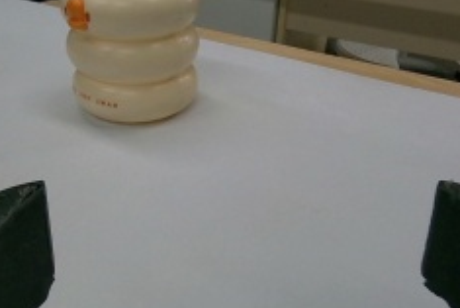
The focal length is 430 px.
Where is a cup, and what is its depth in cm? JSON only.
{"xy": [128, 4], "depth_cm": 27.8}
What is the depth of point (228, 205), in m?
0.254
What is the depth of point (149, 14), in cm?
28.4
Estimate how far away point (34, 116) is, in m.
0.344
